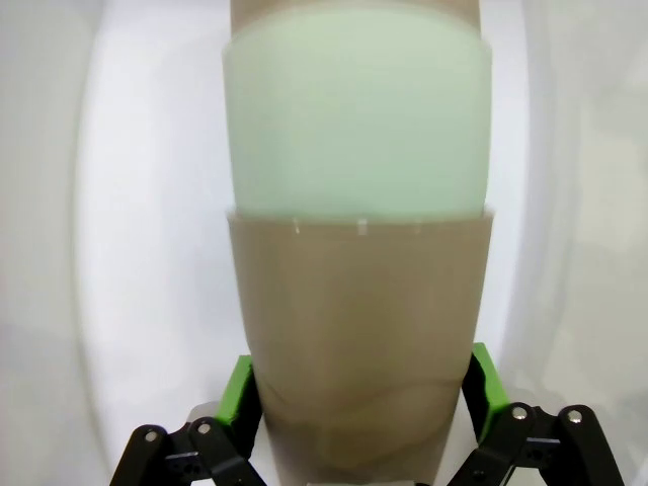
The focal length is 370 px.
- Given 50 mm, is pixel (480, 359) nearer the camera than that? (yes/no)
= No
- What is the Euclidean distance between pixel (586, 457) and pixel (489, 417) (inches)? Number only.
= 1.3
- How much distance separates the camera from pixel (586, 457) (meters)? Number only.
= 0.064
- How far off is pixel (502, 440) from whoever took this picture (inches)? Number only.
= 3.0
